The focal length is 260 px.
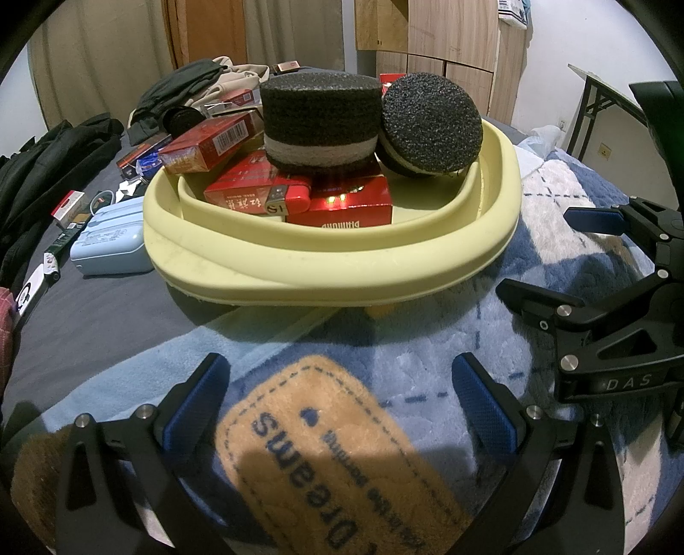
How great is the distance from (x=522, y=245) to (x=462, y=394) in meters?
0.11

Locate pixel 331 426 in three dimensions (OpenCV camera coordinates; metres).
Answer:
(-0.003, 0.061, 0.099)

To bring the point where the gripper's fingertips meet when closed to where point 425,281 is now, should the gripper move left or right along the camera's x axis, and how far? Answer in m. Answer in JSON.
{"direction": "right", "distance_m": 0.031}

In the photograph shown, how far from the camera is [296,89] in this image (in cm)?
10.0

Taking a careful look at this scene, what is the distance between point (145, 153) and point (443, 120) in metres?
0.35

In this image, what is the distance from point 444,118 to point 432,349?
14.0cm

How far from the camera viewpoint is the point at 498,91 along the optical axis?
3.715 feet

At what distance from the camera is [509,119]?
1.38m

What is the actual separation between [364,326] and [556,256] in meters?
0.14

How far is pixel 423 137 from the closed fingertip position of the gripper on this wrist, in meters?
0.13

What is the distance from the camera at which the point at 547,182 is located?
17.6 centimetres

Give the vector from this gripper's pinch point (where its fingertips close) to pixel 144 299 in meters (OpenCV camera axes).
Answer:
(-0.129, -0.023, 0.011)

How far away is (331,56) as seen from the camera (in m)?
1.55

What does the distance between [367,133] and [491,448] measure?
158 mm

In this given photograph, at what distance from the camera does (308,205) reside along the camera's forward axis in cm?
12.1

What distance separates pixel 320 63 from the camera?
156.1cm

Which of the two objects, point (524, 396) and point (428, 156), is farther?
point (428, 156)

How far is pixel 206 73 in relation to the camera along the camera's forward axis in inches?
14.43

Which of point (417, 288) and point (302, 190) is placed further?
point (302, 190)

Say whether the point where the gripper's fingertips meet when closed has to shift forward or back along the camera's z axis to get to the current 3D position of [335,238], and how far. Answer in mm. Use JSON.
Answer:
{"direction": "back", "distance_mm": 25}

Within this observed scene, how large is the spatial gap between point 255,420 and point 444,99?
0.700 ft

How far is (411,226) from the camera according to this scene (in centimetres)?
10.7

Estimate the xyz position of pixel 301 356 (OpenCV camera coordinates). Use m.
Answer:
(-0.017, 0.035, 0.118)

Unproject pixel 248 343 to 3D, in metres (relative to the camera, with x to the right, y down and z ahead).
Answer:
(-0.044, 0.030, 0.122)

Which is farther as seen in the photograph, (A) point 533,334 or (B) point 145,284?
(B) point 145,284
